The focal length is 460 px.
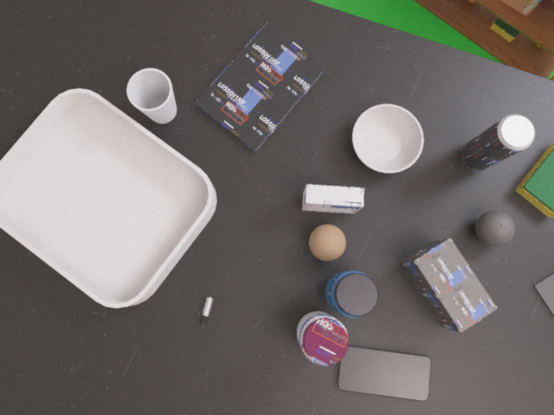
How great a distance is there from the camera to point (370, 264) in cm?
73.8

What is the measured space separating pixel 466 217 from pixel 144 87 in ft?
1.836

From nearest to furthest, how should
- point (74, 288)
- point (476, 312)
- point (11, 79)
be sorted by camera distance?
point (476, 312) → point (74, 288) → point (11, 79)

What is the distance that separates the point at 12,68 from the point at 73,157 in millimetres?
194

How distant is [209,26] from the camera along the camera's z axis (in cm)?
79.6

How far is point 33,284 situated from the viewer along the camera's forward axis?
0.725m

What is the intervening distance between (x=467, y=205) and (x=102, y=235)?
23.41 inches

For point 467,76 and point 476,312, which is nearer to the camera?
point 476,312

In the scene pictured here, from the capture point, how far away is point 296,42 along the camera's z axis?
794 mm

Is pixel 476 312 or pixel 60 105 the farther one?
pixel 60 105

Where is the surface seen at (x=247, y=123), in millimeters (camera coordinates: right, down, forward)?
(-49, -140, 759)

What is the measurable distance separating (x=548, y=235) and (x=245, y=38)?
1.982 feet

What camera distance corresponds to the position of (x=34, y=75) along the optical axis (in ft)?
2.552

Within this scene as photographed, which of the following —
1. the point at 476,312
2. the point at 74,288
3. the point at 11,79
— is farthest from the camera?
the point at 11,79

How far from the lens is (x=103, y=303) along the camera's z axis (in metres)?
0.671

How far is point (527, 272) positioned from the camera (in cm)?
73.9

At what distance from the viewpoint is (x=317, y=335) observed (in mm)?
613

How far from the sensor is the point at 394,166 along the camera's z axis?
74.8 cm

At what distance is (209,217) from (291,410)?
323 millimetres

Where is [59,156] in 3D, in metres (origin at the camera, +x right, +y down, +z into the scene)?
(-0.358, -0.083, 0.754)

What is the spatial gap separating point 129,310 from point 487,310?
537 mm

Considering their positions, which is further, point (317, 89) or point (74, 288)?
point (317, 89)

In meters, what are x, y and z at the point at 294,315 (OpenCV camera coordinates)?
(0.028, 0.170, 0.724)
